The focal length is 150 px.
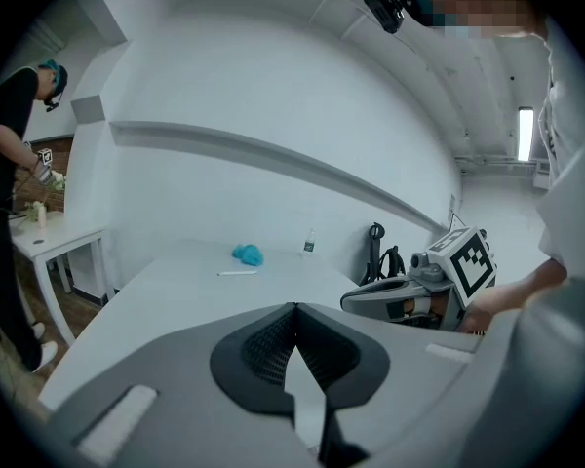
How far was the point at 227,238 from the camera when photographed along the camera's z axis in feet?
3.352

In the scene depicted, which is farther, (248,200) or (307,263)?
(248,200)

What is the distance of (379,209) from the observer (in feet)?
4.738

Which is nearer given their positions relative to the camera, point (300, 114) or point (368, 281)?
point (300, 114)

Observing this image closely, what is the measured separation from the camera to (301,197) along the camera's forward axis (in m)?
1.145

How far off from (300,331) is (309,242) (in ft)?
2.930

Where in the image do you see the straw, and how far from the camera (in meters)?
(236, 273), 0.595 meters

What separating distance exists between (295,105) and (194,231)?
3.760 feet

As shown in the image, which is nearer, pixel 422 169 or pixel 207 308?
pixel 207 308

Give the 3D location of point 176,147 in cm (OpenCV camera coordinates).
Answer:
(-79.8, -60.0, 78.2)

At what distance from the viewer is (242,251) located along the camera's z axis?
29.54 inches

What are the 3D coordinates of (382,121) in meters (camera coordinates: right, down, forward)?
(0.885, -1.118, 1.110)

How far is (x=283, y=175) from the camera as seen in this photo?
106.3cm

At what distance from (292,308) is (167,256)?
72.2 cm

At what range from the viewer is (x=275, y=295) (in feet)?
1.683

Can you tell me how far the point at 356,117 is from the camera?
101.4 centimetres

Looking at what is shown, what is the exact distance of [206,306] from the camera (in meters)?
0.364

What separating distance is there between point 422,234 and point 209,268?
2777mm
